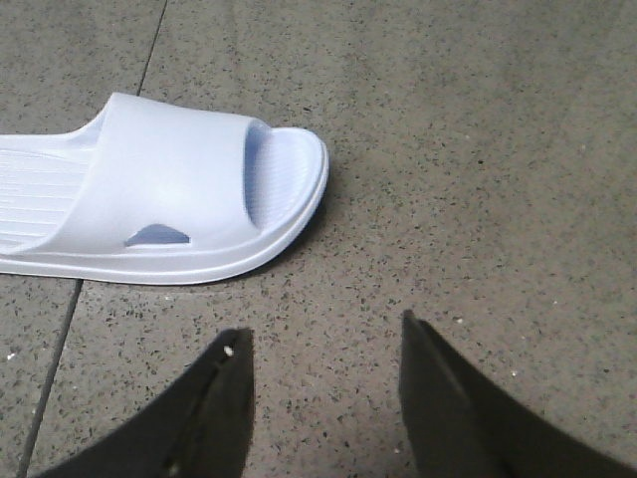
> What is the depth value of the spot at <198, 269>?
Its depth is about 10.1 in.
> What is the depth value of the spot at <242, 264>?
Its depth is about 10.1 in.
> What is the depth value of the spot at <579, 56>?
Its depth is about 15.7 in.
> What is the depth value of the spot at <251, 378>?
Its depth is about 4.4 in.
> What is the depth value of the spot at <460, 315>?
Its depth is about 10.0 in.
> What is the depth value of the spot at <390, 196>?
Its depth is about 12.0 in.
